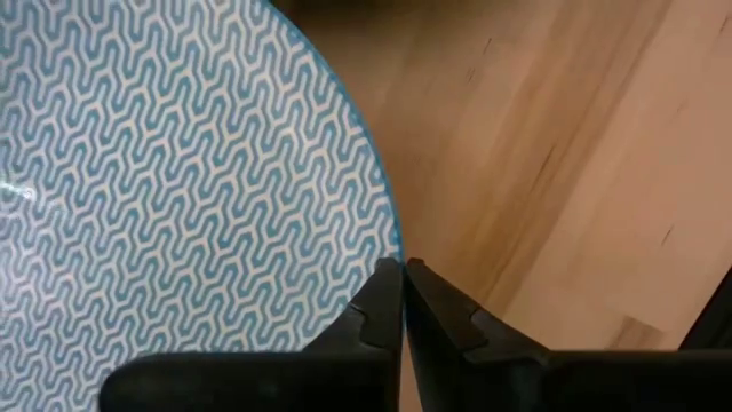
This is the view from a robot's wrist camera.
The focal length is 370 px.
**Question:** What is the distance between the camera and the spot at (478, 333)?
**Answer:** 6.3 centimeters

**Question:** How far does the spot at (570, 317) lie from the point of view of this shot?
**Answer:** 14.3 centimeters

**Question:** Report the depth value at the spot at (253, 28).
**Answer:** 12.8 centimeters

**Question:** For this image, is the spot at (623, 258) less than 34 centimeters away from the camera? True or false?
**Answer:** true

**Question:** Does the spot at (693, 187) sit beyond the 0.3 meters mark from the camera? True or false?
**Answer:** false

